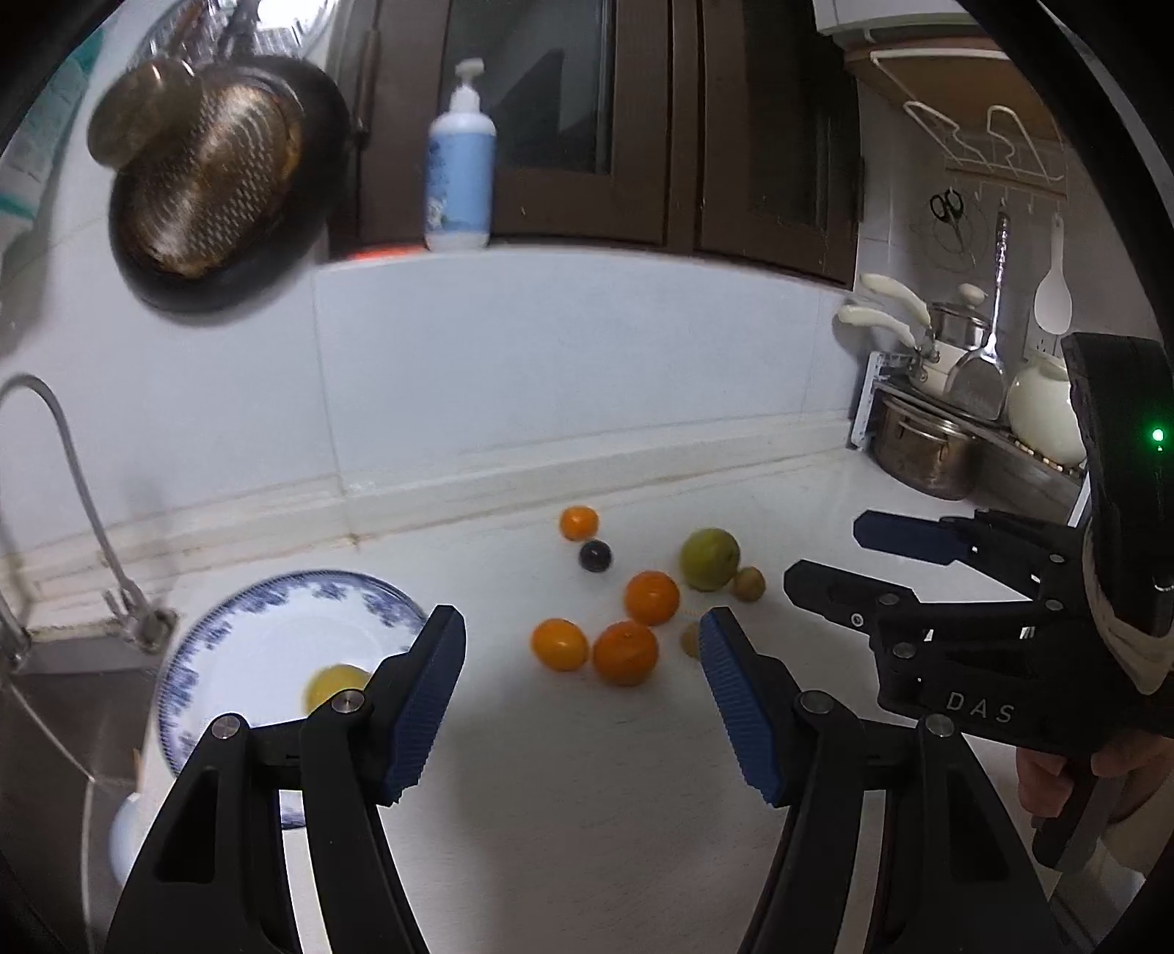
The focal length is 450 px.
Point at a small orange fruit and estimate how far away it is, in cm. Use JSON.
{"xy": [625, 654], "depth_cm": 25.5}
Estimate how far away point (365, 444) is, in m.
0.367
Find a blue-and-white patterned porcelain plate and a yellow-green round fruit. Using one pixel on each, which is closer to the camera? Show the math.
Blue-and-white patterned porcelain plate: at (250, 657), depth ≈ 24.4 cm
Yellow-green round fruit: at (711, 555), depth ≈ 32.8 cm
Comparison: 24.4 < 32.8
Closer to the camera: blue-and-white patterned porcelain plate
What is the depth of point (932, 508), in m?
0.485
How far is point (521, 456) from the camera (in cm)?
43.6
